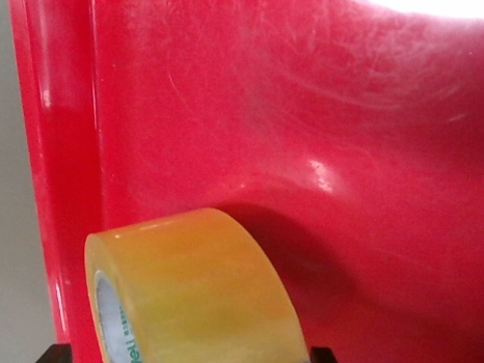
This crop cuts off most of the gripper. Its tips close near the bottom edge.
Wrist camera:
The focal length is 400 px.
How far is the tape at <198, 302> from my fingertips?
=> Approximately 0.052 m.
